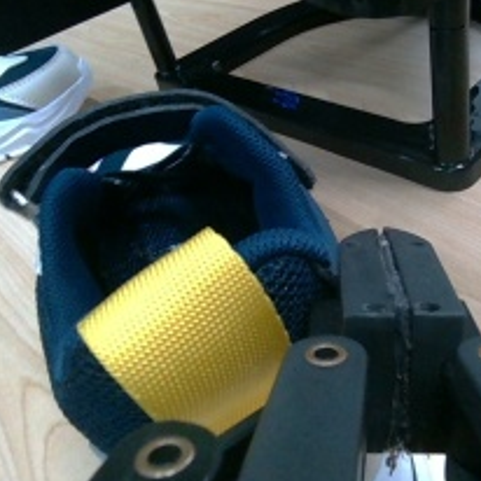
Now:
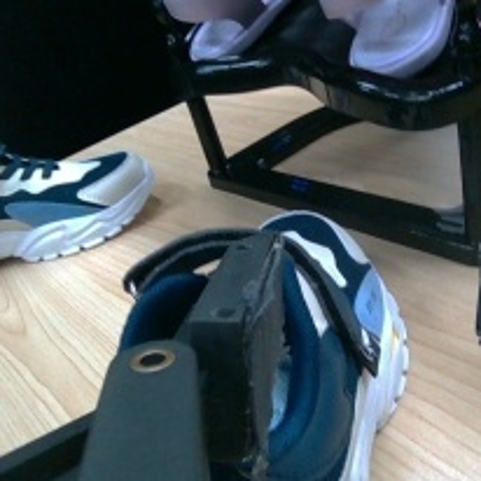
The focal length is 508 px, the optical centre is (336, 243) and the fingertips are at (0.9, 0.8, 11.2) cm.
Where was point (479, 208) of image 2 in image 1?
[450, 122]
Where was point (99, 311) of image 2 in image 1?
[17, 229]
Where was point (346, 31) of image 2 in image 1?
out of view
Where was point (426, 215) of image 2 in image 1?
[393, 130]
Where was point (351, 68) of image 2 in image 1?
out of view
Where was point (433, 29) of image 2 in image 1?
out of view
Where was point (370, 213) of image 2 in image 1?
[331, 126]
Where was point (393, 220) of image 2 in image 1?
[357, 135]
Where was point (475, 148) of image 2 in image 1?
[447, 45]
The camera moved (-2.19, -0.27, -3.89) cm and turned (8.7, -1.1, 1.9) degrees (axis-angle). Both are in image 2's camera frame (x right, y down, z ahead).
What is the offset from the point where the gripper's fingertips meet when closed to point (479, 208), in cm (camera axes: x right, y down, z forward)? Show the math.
Same point in image 1: (450, 122)
Lens distortion: small
Corrected for the turn = (450, 122) rotated by (-8.7, 1.1, -1.9) degrees = (455, 197)
Shift in x = 455 − 479 = -24 px
Pixels from centre = 455 − 336 = 119 px
Depth = (focal length × move right − pixels from centre × move ahead) ÷ shift = (508 × (-2.19) − 119 × (-3.89)) ÷ (-24) = (-1112.52 − (-462.91)) ÷ (-24) = -649.61 ÷ (-24) = 27.1 cm
Right of the camera = (x − centre x) × depth ÷ focal length = (479 − 336) × 27.1 ÷ 508 = 7.6 cm
Down from the camera = (y − centre y) × depth ÷ focal length = (208 − 243) × 27.1 ÷ 508 = -1.9 cm
Offset = (right, down, depth) − fingertips = (7.6, -1.9, 27.1) − (0.9, 0.8, 11.2) = (6.7, -2.7, 15.9) cm
Would the fingertips close on that exact spot? no
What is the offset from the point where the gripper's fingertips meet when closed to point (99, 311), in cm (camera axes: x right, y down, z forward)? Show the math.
Same point in image 1: (17, 229)
Lens distortion: small
Corrected for the turn = (17, 229) rotated by (-8.7, 1.1, -1.9) degrees = (29, 317)
Shift in x = 29 − 99 = -70 px
Pixels from centre = 29 − 336 = -307 px
Depth = (focal length × move right − pixels from centre × move ahead) ÷ shift = (508 × (-2.19) − (-307) × (-3.89)) ÷ (-70) = (-1112.52 − 1194.23) ÷ (-70) = -2306.75 ÷ (-70) = 33.0 cm
Right of the camera = (x − centre x) × depth ÷ focal length = (99 − 336) × 33.0 ÷ 508 = -15.4 cm
Down from the camera = (y − centre y) × depth ÷ focal length = (311 − 243) × 33.0 ÷ 508 = 4.4 cm
Offset = (right, down, depth) − fingertips = (-15.4, 4.4, 33.0) − (0.9, 0.8, 11.2) = (-16.3, 3.6, 21.8) cm
Would the fingertips close on that exact spot? no
